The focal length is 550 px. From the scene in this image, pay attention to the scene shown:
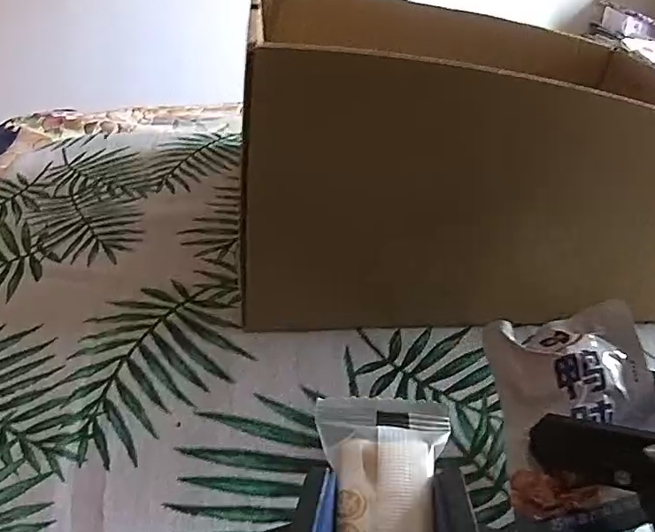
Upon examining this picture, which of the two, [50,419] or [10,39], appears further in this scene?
[10,39]

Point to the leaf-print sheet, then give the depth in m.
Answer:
(39, 466), 0.161 m

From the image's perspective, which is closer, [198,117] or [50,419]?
[50,419]

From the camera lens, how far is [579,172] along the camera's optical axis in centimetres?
20.2

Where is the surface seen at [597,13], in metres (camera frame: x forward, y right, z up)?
(1.930, 1.088, 1.119)

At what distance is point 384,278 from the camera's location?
22.3 centimetres

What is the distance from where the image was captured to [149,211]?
1.034 ft

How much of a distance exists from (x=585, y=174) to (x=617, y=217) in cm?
3.2

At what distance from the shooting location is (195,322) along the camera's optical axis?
0.765ft

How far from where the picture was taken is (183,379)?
206 millimetres

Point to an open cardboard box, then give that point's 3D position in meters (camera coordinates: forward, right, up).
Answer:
[482, 183], at (0.201, 0.058, 0.032)

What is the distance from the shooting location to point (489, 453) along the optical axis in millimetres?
186

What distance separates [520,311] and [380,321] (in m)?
0.069

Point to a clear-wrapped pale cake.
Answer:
[384, 512]

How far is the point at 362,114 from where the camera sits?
0.179 meters

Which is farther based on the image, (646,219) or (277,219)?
(646,219)

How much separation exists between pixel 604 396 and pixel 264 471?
0.382ft

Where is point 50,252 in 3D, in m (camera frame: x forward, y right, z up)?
(0.272, -0.152, 0.012)

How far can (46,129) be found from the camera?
1039mm

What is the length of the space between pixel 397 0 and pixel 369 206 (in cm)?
24.3
